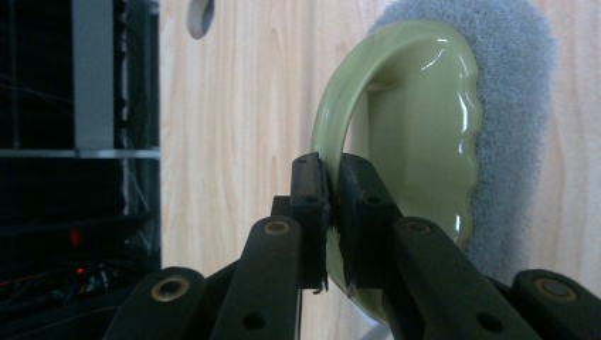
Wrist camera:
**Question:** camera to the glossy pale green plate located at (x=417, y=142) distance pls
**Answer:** I'd estimate 6.2 inches.

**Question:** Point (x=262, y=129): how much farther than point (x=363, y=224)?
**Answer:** Just about 6.7 inches.

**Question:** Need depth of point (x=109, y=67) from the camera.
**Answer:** Maybe 56.4 inches.

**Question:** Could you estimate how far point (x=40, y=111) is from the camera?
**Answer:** About 56.2 inches from the camera.

